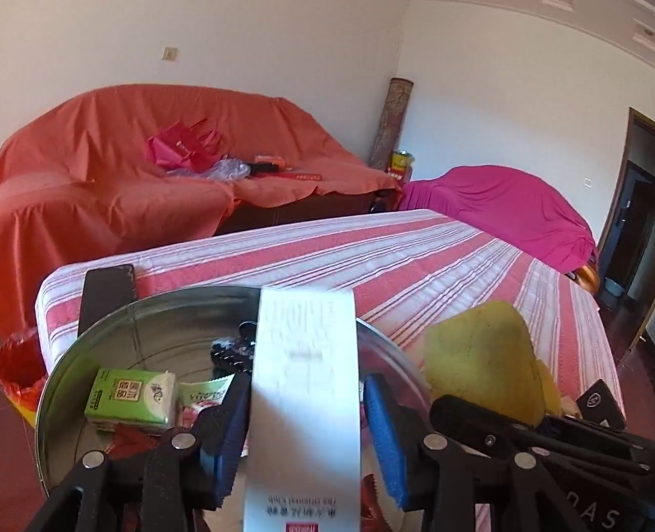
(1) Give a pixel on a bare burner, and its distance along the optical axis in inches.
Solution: I can't find the bare burner in this picture.
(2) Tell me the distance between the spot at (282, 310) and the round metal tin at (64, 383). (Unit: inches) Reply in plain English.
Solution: Straight-line distance, the spot at (282, 310) to the round metal tin at (64, 383): 6.7 in.
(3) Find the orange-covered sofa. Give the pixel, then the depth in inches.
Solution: (125, 188), 36.7 in
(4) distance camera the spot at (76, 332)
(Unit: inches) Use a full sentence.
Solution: The scene depth at the spot at (76, 332) is 9.7 in.
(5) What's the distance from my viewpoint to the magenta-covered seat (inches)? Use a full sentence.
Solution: The magenta-covered seat sits 81.8 in from the camera.
